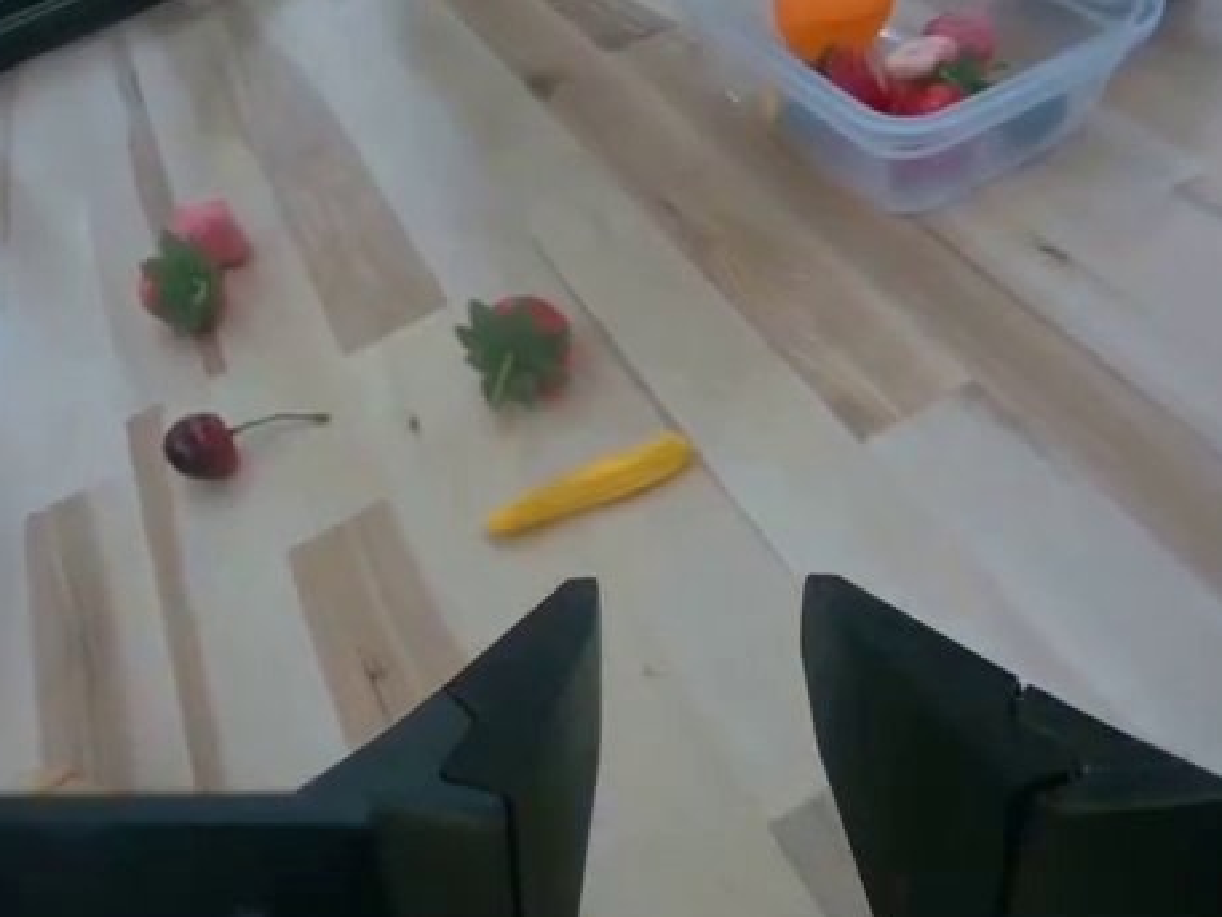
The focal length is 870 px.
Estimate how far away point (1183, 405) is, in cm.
26.0
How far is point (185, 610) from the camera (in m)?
0.283
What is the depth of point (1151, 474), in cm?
24.8
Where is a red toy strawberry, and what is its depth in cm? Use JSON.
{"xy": [514, 338], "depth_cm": 28.8}
